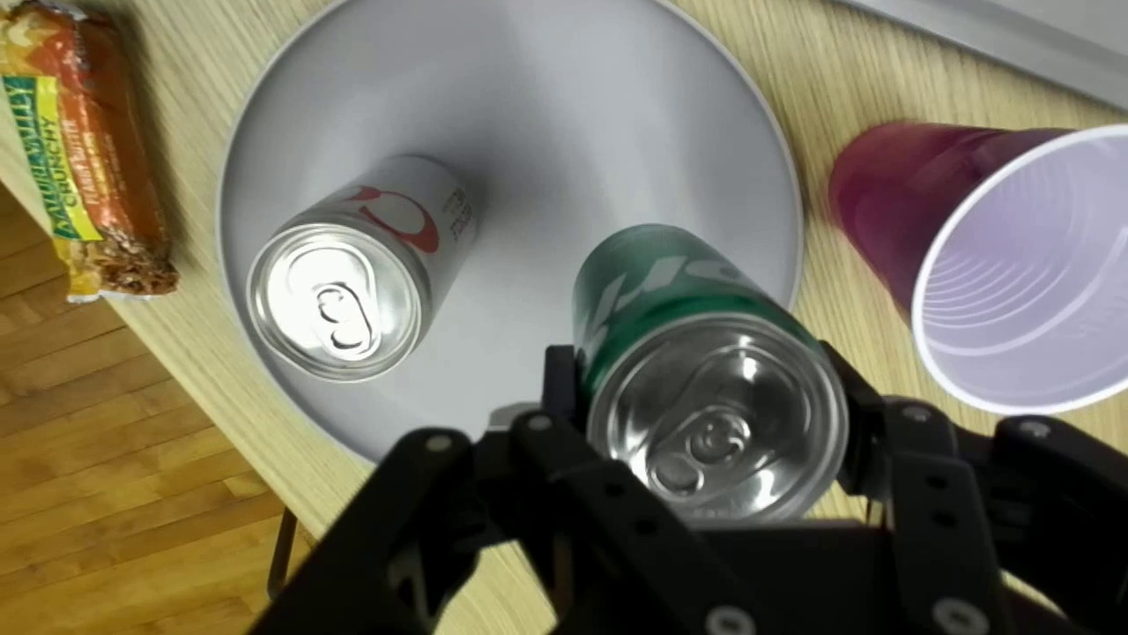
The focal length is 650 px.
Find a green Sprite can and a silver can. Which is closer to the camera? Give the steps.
Green Sprite can: pixel (710, 386), depth ~ 13.7 cm
Silver can: pixel (354, 270), depth ~ 19.7 cm
Comparison: 13.7 < 19.7
Answer: green Sprite can
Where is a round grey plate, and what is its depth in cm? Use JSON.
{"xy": [582, 102], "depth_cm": 27.6}
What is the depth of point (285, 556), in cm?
95.4
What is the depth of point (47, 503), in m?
1.360
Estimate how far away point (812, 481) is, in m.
0.138
